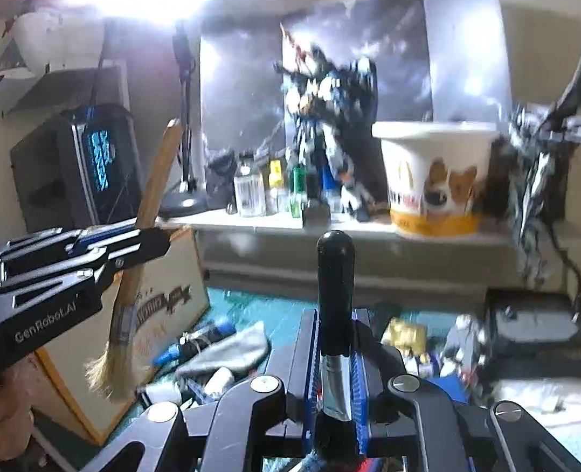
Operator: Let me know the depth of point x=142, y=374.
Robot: 38.9 cm
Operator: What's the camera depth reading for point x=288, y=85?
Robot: 54.1 cm
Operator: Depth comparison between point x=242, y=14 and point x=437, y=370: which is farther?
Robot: point x=242, y=14
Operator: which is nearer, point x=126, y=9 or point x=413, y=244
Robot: point x=413, y=244
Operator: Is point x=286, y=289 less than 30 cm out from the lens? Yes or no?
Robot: no
